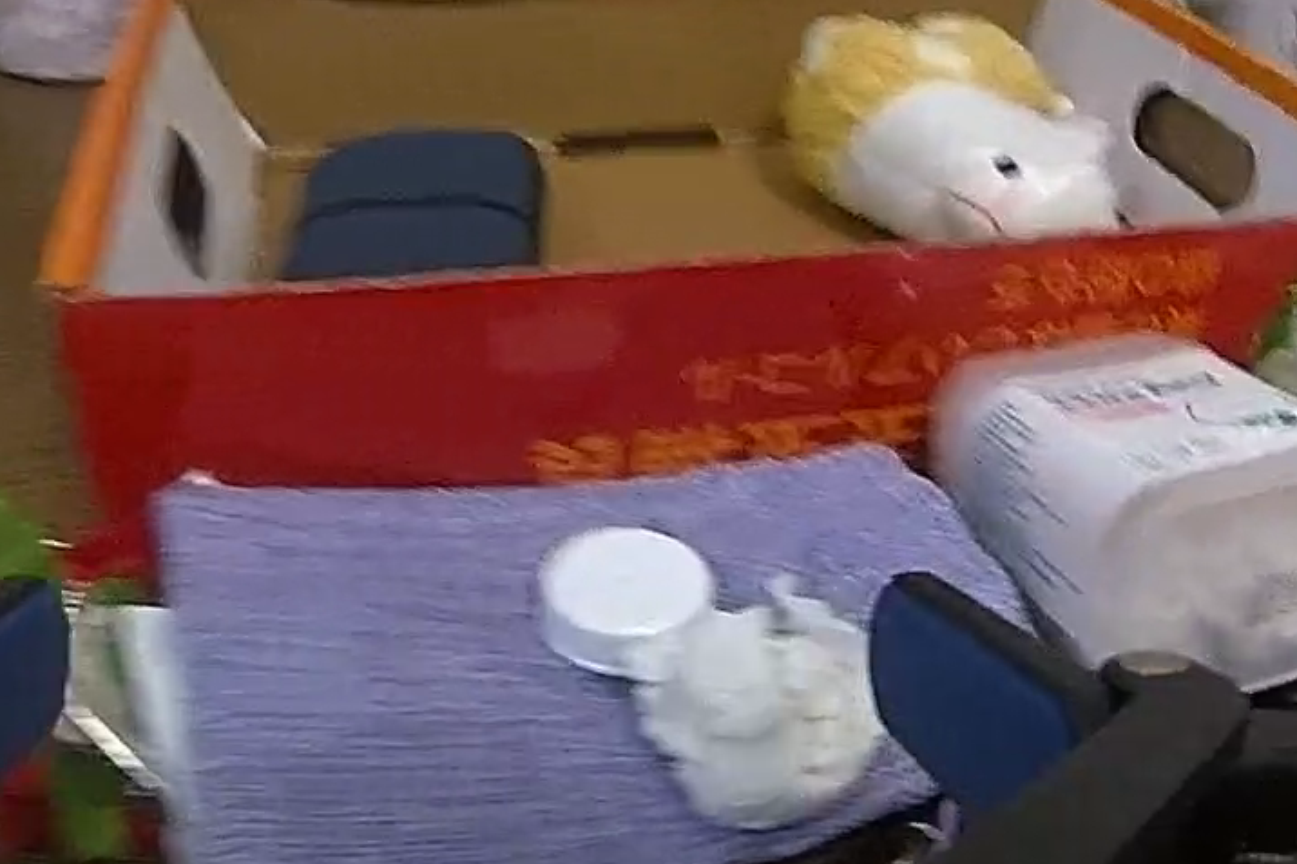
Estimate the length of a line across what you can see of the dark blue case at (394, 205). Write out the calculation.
True size ≈ 7.0 cm
Endpoints: (296, 208), (545, 201)
Size in pixels = √((545 - 296)² + (208 - 201)²) = 249 px
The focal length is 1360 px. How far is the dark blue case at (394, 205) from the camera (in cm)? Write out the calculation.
Distance from the camera = focal length · true size / size in pixels = 1360 · 7.0 / 249 = 38.2 cm
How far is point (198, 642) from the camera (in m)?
0.210
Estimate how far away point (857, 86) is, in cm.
40.6
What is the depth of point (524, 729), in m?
0.203
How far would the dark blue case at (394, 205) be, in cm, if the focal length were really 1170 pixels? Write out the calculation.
Distance from the camera = focal length · true size / size in pixels = 1170 · 7.0 / 249 = 32.9 cm
